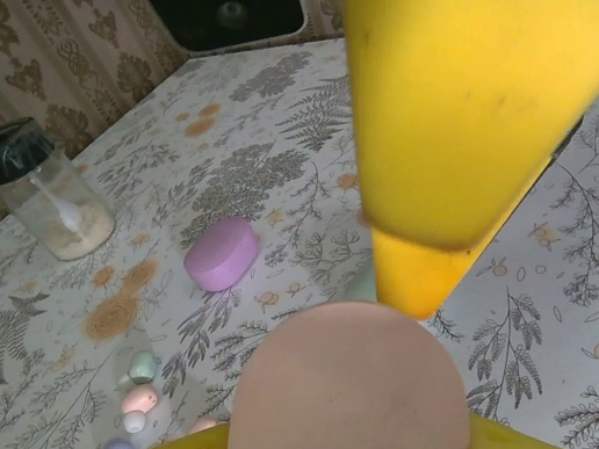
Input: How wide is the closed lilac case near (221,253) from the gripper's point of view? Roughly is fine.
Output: 2 inches.
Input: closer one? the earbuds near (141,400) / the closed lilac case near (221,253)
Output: The earbuds.
